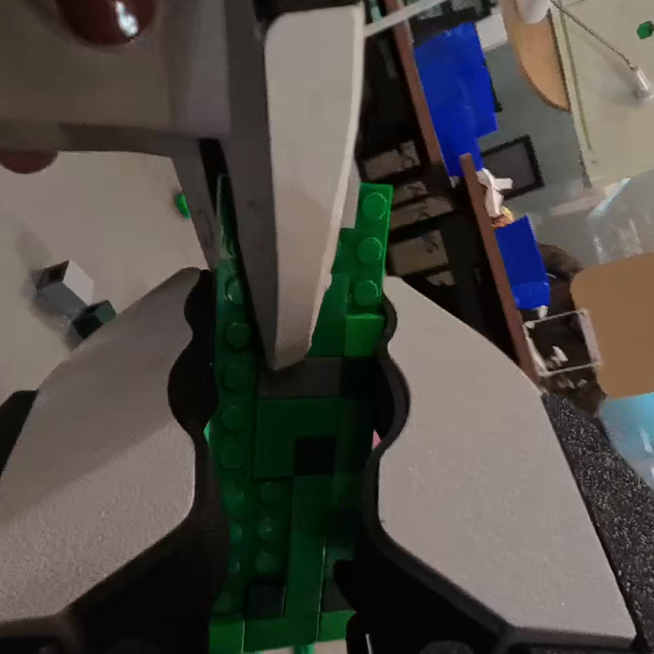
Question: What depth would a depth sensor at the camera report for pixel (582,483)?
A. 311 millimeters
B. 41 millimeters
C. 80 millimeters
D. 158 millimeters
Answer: C.

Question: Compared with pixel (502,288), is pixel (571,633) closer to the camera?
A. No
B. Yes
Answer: B.

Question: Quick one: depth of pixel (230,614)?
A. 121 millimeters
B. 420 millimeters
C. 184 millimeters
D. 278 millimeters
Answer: A.

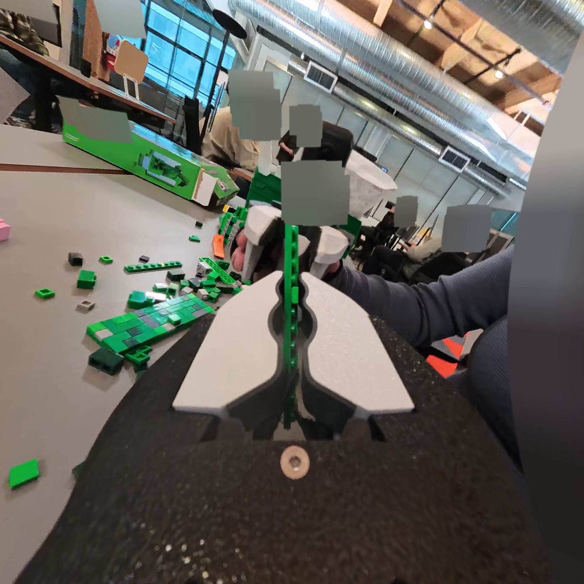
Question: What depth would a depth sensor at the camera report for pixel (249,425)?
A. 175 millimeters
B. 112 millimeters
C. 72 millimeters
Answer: C.

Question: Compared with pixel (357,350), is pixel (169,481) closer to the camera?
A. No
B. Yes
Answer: B.

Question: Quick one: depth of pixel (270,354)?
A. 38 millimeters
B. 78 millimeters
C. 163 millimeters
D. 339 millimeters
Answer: B.

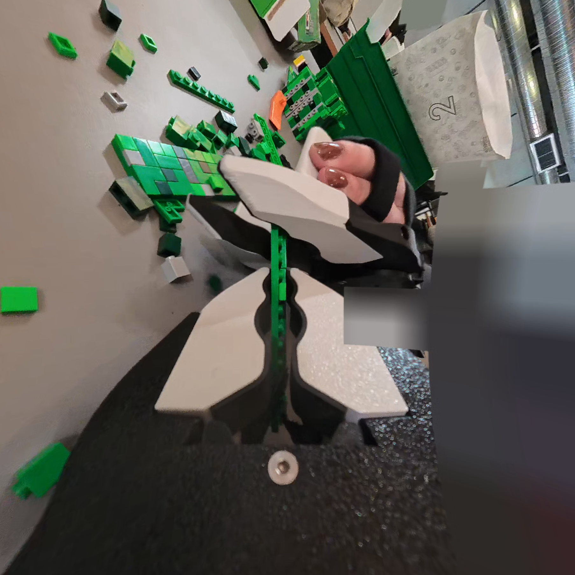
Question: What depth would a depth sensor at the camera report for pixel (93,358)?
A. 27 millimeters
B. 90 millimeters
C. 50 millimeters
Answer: B.

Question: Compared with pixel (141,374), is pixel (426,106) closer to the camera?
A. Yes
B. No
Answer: B.

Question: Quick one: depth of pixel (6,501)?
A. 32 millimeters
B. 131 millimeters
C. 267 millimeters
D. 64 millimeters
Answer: D.

